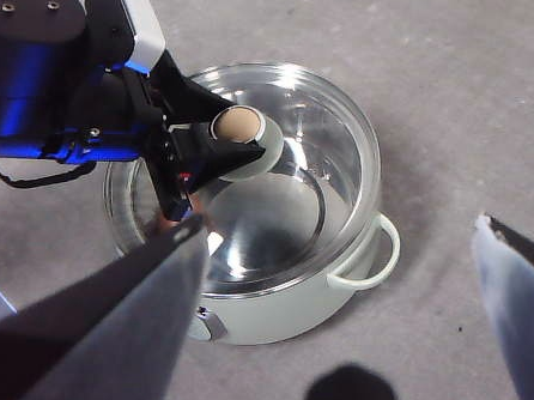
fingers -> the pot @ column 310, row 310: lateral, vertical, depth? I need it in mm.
26 mm left / 245 mm down / 258 mm forward
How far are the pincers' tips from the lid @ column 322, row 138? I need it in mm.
415 mm
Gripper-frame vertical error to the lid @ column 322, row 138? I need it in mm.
141 mm down
